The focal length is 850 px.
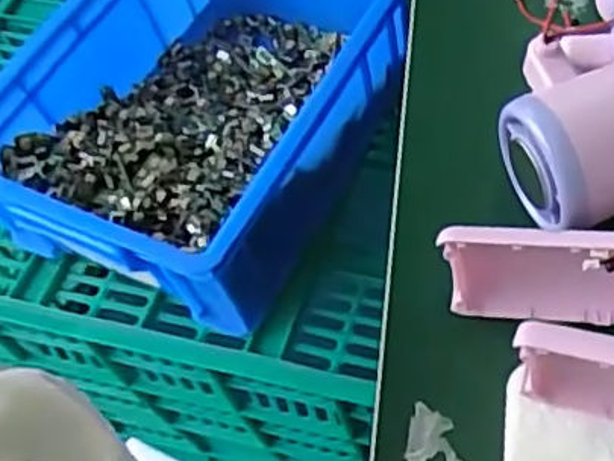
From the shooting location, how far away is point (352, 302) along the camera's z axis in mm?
722

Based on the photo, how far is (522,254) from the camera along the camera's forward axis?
0.288 m

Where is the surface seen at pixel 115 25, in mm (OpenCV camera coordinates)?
(-169, -187, 810)

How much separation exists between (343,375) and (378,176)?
208 millimetres

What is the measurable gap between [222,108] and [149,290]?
0.170 m

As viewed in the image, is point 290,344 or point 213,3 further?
point 213,3

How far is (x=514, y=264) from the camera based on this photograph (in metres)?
0.293

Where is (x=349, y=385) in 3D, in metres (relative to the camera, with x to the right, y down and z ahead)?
(0.035, 0.123, 0.684)

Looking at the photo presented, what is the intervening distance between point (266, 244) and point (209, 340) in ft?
0.336

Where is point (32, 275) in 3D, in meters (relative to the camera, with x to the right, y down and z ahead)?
(-0.229, 0.037, 0.789)

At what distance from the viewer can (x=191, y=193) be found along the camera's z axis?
67.5cm

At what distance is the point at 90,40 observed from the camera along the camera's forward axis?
2.603 ft

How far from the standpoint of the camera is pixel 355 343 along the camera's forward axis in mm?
701

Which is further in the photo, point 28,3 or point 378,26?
point 28,3

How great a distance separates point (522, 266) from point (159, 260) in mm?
379

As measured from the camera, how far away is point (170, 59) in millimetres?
843

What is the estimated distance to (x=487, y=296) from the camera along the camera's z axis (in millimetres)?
312

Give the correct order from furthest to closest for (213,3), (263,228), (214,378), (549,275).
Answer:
(213,3)
(214,378)
(263,228)
(549,275)

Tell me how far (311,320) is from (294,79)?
23.3cm

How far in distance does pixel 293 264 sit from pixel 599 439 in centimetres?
45.3

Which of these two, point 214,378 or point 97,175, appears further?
point 214,378

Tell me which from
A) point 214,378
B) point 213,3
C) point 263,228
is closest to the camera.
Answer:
point 263,228

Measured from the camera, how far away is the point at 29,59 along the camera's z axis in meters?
0.756
